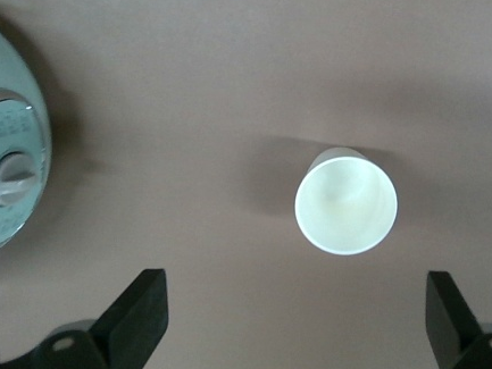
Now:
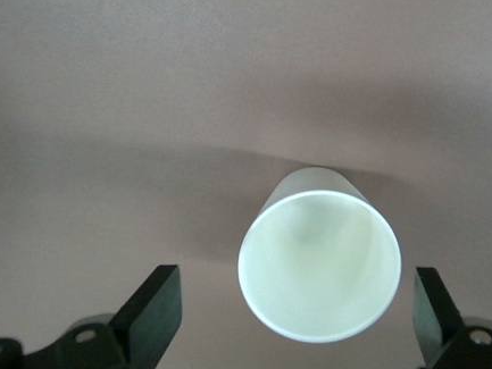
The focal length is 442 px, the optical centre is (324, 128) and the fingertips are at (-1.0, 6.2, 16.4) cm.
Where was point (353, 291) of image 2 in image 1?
[368, 225]
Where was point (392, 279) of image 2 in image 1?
[392, 215]
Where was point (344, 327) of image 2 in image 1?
[363, 245]
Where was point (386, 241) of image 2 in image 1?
[389, 193]
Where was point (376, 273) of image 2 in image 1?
[382, 213]
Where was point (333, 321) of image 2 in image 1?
[355, 243]
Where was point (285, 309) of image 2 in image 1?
[324, 237]
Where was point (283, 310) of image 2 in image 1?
[322, 238]
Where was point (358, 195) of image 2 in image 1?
[371, 162]
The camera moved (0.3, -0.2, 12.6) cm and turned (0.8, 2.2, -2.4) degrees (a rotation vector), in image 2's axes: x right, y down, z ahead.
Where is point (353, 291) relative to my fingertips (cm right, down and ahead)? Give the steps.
Match in image 1: (368, 225)
Lens distortion: small
Without the rotation = (368, 225) rotated by (-0.8, -2.2, 2.4) degrees = (347, 233)
Parallax in y = 233 − 291 = -58 px
Pixels from centre = 233 − 128 = 105 px
Depth = (focal length × move down − pixels from centre × move ahead) / parallax = (442 × (-0.2) − 105 × 12.6) / (-58) = (-88.4 − 1323) / (-58) = -1411.4 / (-58) = 24.3 cm
Right of the camera = (x − centre x) × depth / focal length = (353 − 324) × 24.3 / 442 = 1.6 cm
Down from the camera = (y − centre y) × depth / focal length = (291 − 128) × 24.3 / 442 = 9.0 cm
Offset = (right, down, depth) − fingertips = (1.6, 9.0, 24.3) − (-1.0, 6.2, 16.4) = (2.6, 2.8, 7.9) cm
If I closed now, would that point be between the fingertips? no
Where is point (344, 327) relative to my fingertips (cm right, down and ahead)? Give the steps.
Match in image 1: (363, 245)
Lens distortion: small
Without the rotation = (363, 245) rotated by (-0.8, -2.2, 2.4) degrees = (341, 253)
Parallax in y = 253 − 327 = -74 px
Pixels from centre = 253 − 128 = 125 px
Depth = (focal length × move down − pixels from centre × move ahead) / parallax = (442 × (-0.2) − 125 × 12.6) / (-74) = (-88.4 − 1575) / (-74) = -1663.4 / (-74) = 22.5 cm
Right of the camera = (x − centre x) × depth / focal length = (344 − 324) × 22.5 / 442 = 1.0 cm
Down from the camera = (y − centre y) × depth / focal length = (327 − 128) × 22.5 / 442 = 10.1 cm
Offset = (right, down, depth) − fingertips = (1.0, 10.1, 22.5) − (-1.0, 6.2, 16.4) = (2.0, 3.9, 6.1) cm
If I closed now, would that point be between the fingertips? no
